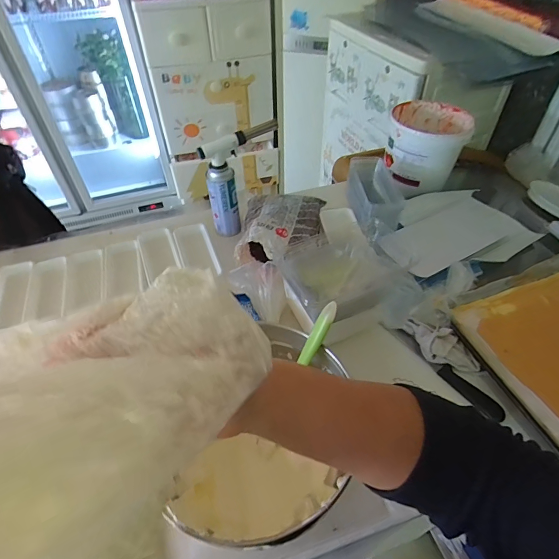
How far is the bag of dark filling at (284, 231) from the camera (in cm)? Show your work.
Opposite edges: (242, 228), (322, 228)
Real span ≈ 18.0 cm
Apparent span = 322 − 242 = 80 px
Focal length ≈ 380 px
Distance from the camera = focal length × real span / apparent span = 380 × 18.0 / 80 = 85.5 cm
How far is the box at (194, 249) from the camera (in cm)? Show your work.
Opposite edges: (196, 223), (215, 276)
Real span ≈ 13.3 cm
Apparent span = √((215 − 196)² + (276 − 223)²) = 56 px
Distance from the camera = focal length × real span / apparent span = 380 × 13.3 / 56 = 90.2 cm
